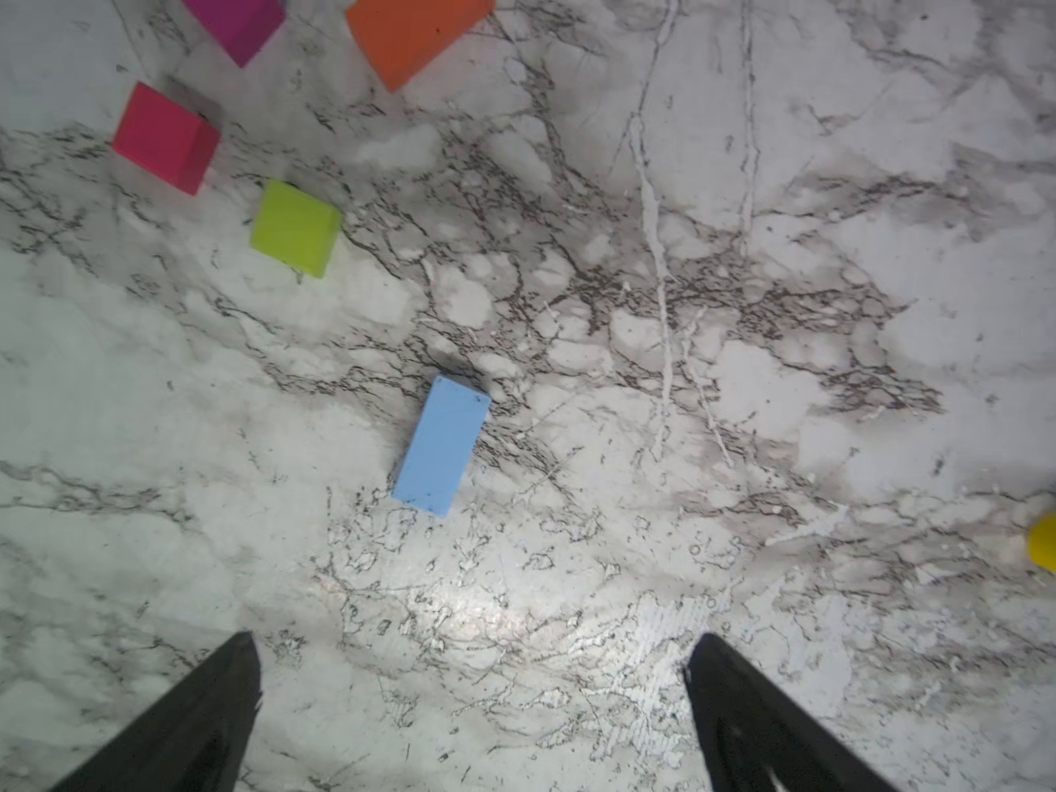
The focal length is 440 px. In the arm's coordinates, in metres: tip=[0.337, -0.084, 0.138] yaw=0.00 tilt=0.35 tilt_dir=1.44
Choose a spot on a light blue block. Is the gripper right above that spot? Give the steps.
Light blue block: at (456, 408)
Where the gripper would land: (455, 488)
Gap right in the picture: about 0.001 m
Gap up in the picture: about 0.037 m
Picture right, in the arm's axes = (cos(yaw), sin(yaw)) = (cos(0.00), sin(0.00)) = (1.000, 0.000)
Picture up, in the arm's axes = (-sin(yaw), cos(yaw)) = (0.000, 1.000)
Move = gap right * picture right + gap up * picture up = 0.001 * (1.000, 0.000) + 0.037 * (0.000, 1.000) = (0.001, 0.037) m
Target = tip + move = (0.337, -0.084) + (0.001, 0.037) = (0.338, -0.047) m
Distance to move = sqrt(0.001^2 + 0.037^2) = 0.037 m
Lined up (within 0.02 m)? 0.037 >= 0.02, so no
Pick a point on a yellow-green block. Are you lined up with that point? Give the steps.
Yellow-green block: at (297, 224)
Where the gripper would land: (455, 488)
Gap right in the picture: about -0.069 m
Gap up in the picture: about 0.114 m
Picture right, in the arm's axes = (cos(yaw), sin(yaw)) = (cos(0.00), sin(0.00)) = (1.000, 0.000)
Picture up, in the arm's axes = (-sin(yaw), cos(yaw)) = (0.000, 1.000)
Move = gap right * picture right + gap up * picture up = -0.069 * (1.000, 0.000) + 0.114 * (0.000, 1.000) = (-0.069, 0.114) m
Target = tip + move = (0.337, -0.084) + (-0.069, 0.114) = (0.268, 0.030) m
Distance to move = sqrt((-0.069)^2 + 0.114^2) = 0.133 m
Lined up (within 0.02 m)? 0.133 >= 0.02, so no
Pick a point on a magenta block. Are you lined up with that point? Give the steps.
Magenta block: at (231, 31)
Where the gripper would land: (455, 488)
Gap right in the picture: about -0.094 m
Gap up in the picture: about 0.188 m
Picture right, in the arm's axes = (cos(yaw), sin(yaw)) = (cos(0.00), sin(0.00)) = (1.000, 0.000)
Picture up, in the arm's axes = (-sin(yaw), cos(yaw)) = (0.000, 1.000)
Move = gap right * picture right + gap up * picture up = -0.094 * (1.000, 0.000) + 0.188 * (0.000, 1.000) = (-0.094, 0.188) m
Target = tip + move = (0.337, -0.084) + (-0.094, 0.188) = (0.243, 0.104) m
Distance to move = sqrt((-0.094)^2 + 0.188^2) = 0.210 m
Lined up (within 0.02 m)? 0.210 >= 0.02, so no
